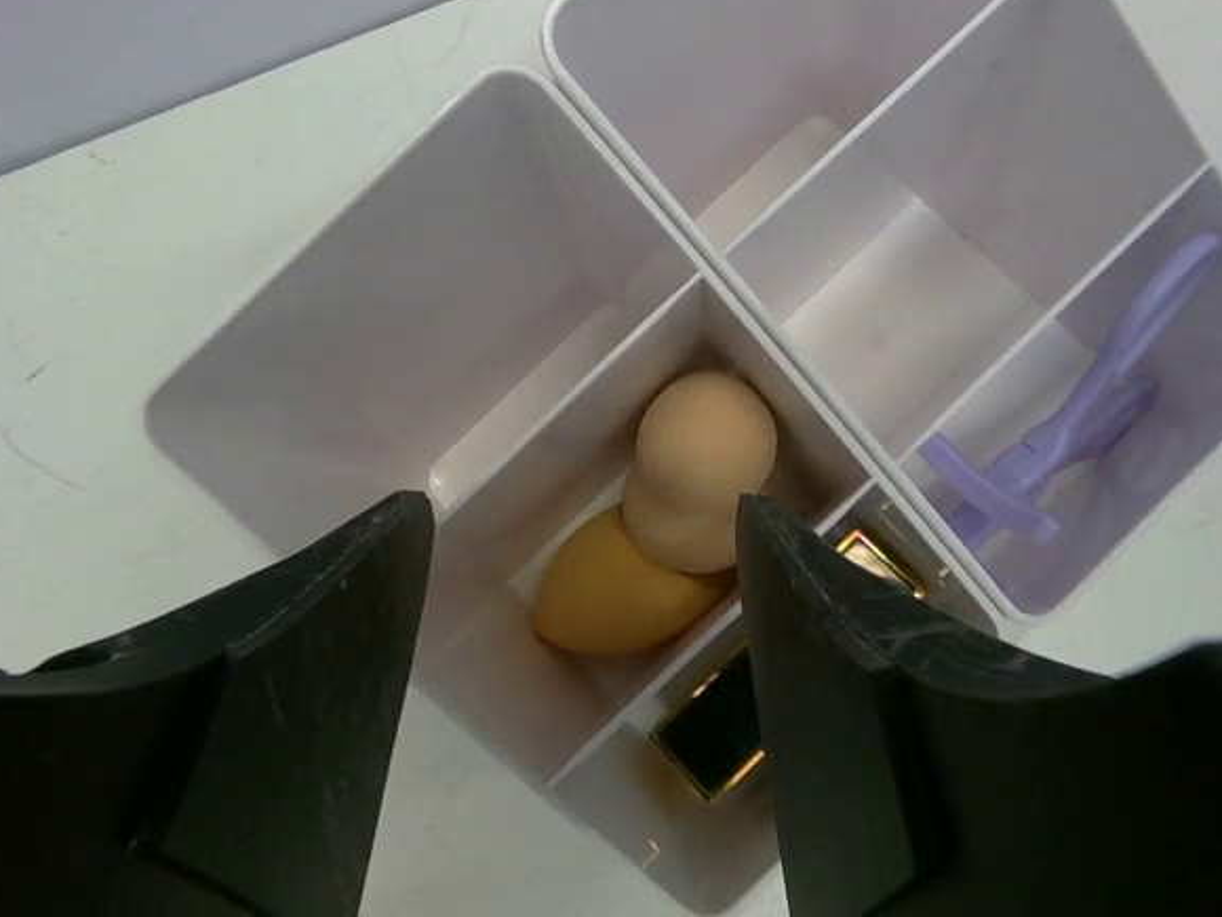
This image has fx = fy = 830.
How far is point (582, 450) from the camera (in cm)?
19.1
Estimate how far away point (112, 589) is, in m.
0.28
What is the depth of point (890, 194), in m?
0.22
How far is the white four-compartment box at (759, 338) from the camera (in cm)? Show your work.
Physical size: about 15.4 cm
Opposite edges: (501, 72), (1030, 618)
Size in pixels = sqrt((1030 - 501)^2 + (618 - 72)^2) = 760 px
Depth = focal length * physical size / size in pixels = 830 * 15.4 / 760 = 16.8 cm
